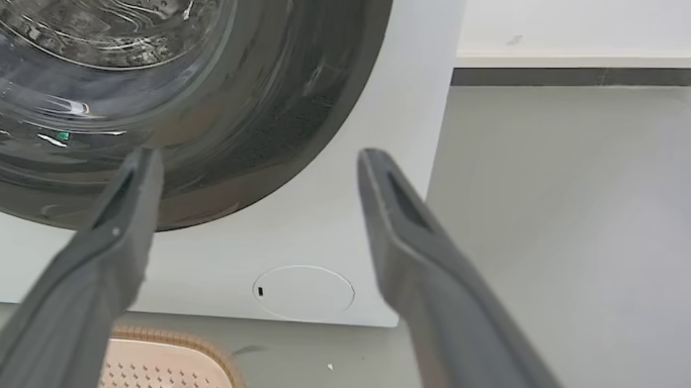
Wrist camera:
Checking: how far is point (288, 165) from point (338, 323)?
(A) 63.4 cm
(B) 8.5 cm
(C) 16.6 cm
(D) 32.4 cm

(D)

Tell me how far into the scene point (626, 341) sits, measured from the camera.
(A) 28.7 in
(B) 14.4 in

(A)

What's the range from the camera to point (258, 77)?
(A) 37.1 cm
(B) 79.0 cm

(A)

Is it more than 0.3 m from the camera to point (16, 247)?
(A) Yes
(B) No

(A)

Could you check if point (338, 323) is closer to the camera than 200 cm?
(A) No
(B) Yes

(B)

